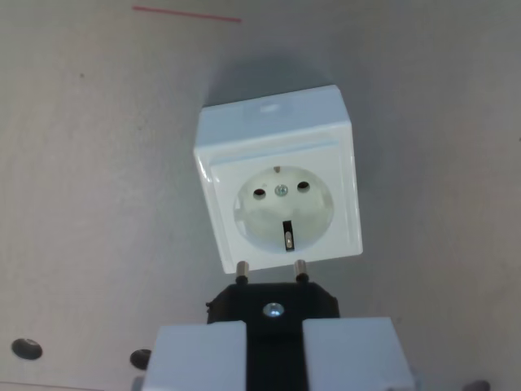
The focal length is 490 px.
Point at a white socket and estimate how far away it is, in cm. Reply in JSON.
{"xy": [275, 158], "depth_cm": 18.3}
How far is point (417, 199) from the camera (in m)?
0.249
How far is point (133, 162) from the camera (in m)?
0.236
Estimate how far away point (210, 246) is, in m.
0.260
